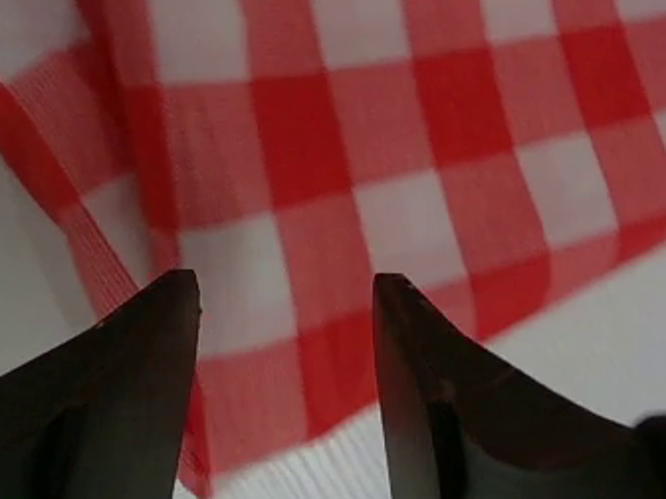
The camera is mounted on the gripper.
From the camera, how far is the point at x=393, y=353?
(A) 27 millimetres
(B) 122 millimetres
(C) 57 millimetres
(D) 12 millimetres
(B)
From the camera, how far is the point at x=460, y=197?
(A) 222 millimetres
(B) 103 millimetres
(A)
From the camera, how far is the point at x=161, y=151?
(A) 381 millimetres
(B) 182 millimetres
(B)
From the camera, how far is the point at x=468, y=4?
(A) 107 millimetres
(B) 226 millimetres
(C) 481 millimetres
(B)
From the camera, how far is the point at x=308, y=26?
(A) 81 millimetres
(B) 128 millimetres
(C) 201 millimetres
(C)
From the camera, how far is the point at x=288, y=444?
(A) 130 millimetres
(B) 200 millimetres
(B)
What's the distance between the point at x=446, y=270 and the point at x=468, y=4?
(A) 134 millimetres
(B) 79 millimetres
(B)
